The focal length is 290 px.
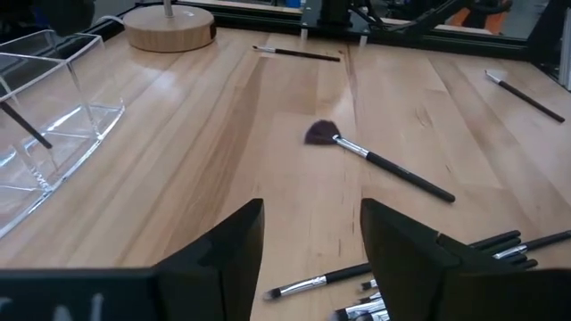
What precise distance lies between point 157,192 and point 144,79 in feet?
0.664

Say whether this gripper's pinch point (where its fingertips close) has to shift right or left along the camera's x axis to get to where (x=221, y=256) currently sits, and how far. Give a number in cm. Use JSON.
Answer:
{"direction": "left", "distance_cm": 2.5}

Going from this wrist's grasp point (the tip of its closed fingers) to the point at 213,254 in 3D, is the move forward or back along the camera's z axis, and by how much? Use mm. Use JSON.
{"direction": "back", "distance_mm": 44}

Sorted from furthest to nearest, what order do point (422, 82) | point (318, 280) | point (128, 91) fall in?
point (422, 82), point (128, 91), point (318, 280)

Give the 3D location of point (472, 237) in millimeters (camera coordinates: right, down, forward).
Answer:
(141, 57, 219)

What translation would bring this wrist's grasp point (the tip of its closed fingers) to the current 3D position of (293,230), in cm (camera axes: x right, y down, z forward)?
(-0.6, 3.1, 10.3)

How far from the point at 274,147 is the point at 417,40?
393mm

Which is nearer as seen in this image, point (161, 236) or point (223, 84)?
point (161, 236)

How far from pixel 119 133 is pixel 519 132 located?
0.440 meters

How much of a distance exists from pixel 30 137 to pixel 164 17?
0.288 metres

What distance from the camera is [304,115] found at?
32.9 centimetres

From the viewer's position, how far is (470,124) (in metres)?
0.341

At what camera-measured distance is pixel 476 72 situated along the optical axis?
46.2cm

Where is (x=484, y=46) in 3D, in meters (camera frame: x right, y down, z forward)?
(0.350, -0.208, 0.510)

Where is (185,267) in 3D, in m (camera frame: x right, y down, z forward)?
(-0.021, 0.022, 0.060)

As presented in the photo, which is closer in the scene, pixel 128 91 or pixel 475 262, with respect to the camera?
pixel 475 262

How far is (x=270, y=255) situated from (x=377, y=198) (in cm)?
10.4

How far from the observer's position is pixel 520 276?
1.64 inches

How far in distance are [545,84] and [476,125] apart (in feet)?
0.720

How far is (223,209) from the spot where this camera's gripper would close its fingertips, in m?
0.129

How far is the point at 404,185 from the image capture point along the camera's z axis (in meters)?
0.256

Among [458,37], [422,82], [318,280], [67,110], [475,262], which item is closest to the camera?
[475,262]

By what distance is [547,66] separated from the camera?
48.7 centimetres

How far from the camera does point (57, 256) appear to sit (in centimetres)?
18.5

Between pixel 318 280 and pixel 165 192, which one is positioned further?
pixel 165 192

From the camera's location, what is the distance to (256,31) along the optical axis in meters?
0.528

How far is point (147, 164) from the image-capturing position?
9.94 inches
